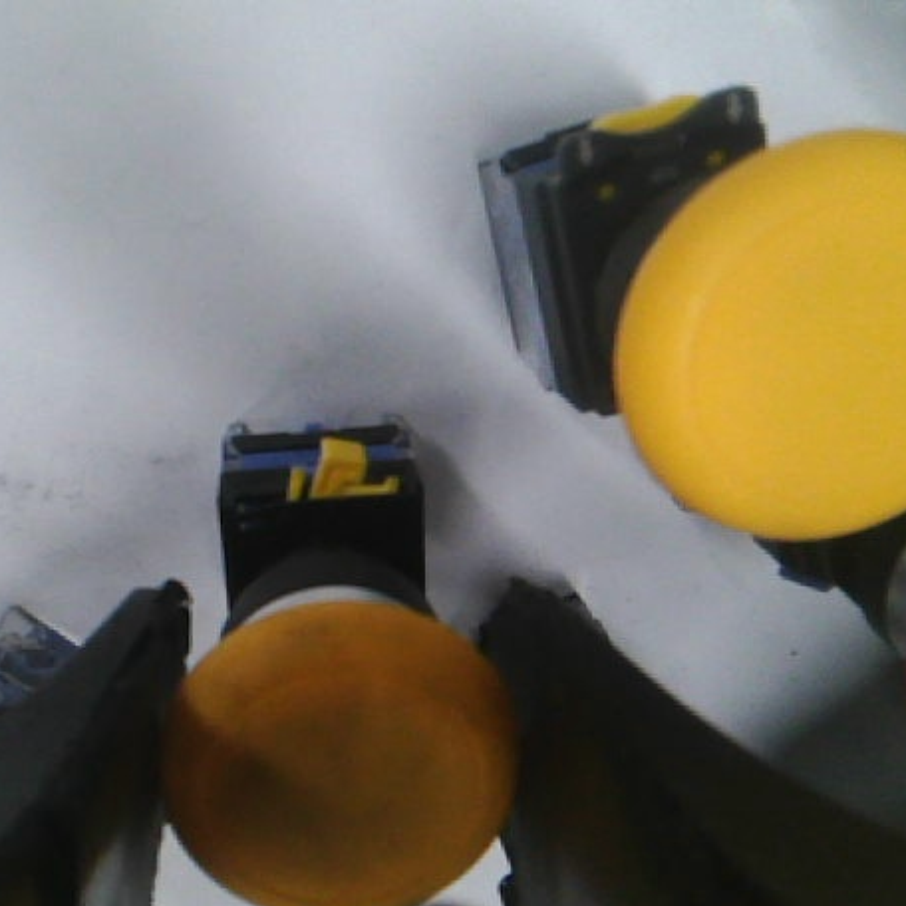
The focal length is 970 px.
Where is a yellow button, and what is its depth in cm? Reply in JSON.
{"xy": [797, 352], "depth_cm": 8.8}
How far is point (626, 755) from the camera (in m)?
0.083
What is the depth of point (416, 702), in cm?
10.0
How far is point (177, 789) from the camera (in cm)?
10.3
